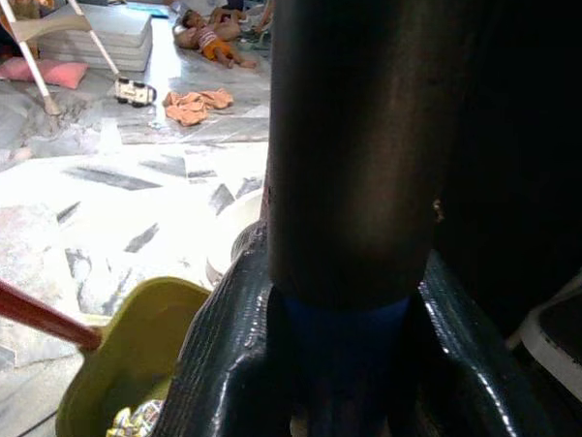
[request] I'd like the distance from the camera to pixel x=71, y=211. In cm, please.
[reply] Pixel x=71, y=211 sits about 124.2 cm away.
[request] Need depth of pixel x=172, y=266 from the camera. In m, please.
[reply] The camera is 1.115 m from pixel x=172, y=266.
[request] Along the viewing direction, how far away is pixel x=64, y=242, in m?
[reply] Roughly 1.134 m from the viewpoint.
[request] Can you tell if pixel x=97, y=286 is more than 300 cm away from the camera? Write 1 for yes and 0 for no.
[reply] 0
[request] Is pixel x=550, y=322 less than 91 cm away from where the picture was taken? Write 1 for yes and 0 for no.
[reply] 1
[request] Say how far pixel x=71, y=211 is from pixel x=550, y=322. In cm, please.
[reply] It comes to 128.0 cm.
